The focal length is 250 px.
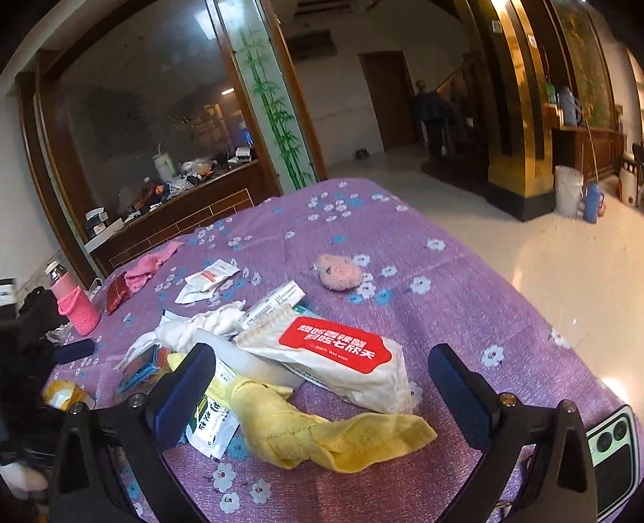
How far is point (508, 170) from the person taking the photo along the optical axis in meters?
1.43

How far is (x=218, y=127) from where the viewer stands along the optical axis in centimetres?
110.0

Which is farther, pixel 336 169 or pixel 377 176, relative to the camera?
pixel 336 169

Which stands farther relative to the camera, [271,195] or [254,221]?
[271,195]

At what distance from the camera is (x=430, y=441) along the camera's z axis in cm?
12.0

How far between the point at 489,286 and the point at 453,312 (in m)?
0.05

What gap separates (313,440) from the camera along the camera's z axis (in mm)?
119

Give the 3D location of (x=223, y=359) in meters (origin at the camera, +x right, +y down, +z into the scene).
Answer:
(-0.070, 0.070, 0.161)

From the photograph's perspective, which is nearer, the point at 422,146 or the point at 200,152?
the point at 200,152

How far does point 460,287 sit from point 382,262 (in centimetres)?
10.2

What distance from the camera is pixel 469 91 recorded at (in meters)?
2.20

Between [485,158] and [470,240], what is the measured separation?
47.03 inches

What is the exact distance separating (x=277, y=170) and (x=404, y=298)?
120.0cm

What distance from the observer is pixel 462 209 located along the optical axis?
5.908 feet

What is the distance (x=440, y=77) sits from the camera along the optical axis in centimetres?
340.4

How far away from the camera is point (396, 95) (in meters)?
3.77

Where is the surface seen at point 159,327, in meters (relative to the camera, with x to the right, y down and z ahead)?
(-0.177, 0.070, 0.227)

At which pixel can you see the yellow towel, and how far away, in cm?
[324, 430], 12.3 cm
